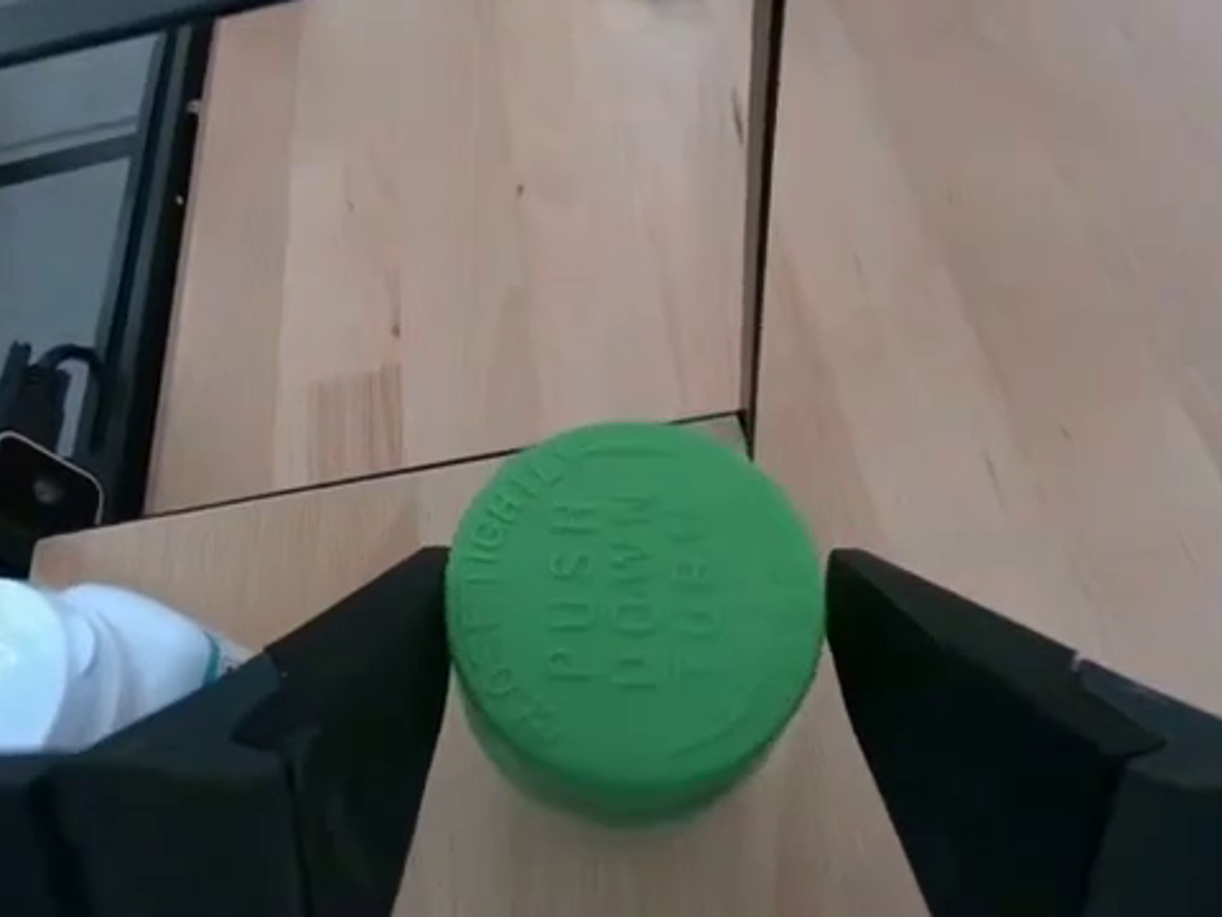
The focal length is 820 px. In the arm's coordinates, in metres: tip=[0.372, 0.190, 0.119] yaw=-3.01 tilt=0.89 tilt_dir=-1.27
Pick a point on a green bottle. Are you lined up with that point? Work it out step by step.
Green bottle: at (632, 620)
Going straight down, the gripper lands at: (648, 596)
Error right in the picture ≈ 0.001 m
Error up in the picture ≈ -0.009 m
Picture right, in the arm's axes = (cos(yaw), sin(yaw)) = (cos(-3.01), sin(-3.01)) = (-0.991, -0.131)
Picture up, in the arm's axes = (-sin(yaw), cos(yaw)) = (0.131, -0.991)
Move = error right × picture right + error up × picture up = 0.001 × (-0.991, -0.131) + (-0.009) × (0.131, -0.991) = (-0.002, 0.009) m
Goal = tip + move = (0.372, 0.190) + (-0.002, 0.009) = (0.370, 0.199) m
Length of the move = √((-0.002)² + 0.009²) = 0.009 m
Lined up (within 0.02 m)? 0.009 < 0.02, so yes
